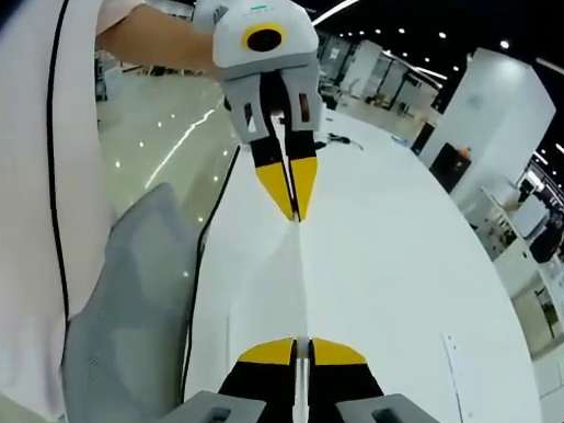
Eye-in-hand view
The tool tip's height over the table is 26.1 centimetres.
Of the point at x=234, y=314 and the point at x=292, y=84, the point at x=234, y=314 is lower.
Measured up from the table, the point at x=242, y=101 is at 33.5 centimetres.
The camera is 38.0 centimetres above the table.
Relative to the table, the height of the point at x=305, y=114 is 33.7 centimetres.
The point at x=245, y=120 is 32.3 centimetres above the table.
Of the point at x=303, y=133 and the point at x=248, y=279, the point at x=303, y=133 is higher.
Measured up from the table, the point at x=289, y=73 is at 36.1 centimetres.
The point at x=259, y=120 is 32.6 centimetres above the table.
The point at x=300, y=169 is 30.4 centimetres above the table.
